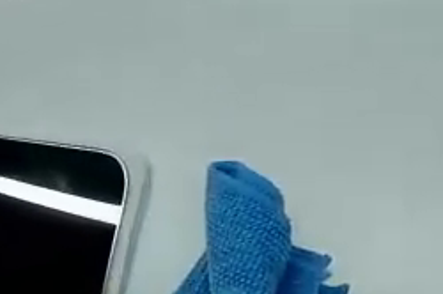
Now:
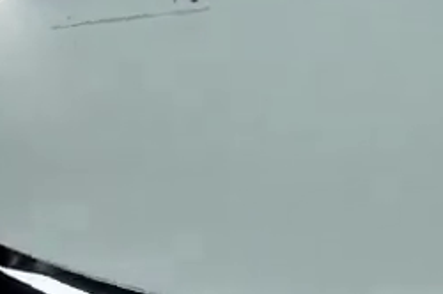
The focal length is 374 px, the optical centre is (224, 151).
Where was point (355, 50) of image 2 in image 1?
out of view
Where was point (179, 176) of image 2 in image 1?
[137, 1]
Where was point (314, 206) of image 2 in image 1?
[320, 26]
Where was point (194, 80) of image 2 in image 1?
out of view
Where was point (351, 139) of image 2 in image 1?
out of view
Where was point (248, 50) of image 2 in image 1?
out of view
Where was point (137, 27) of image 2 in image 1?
out of view
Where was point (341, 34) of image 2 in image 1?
out of view
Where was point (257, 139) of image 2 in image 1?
out of view
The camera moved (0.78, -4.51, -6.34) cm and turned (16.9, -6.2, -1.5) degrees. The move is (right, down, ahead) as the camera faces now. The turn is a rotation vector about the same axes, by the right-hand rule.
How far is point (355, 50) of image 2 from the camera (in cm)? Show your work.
Match in image 1: out of view, so can't triangulate
Estimated depth ≈ 34.8 cm
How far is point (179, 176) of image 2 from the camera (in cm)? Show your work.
Match in image 1: (137, 1)
Lens distortion: too large to triangulate
Estimated depth ≈ 28.7 cm
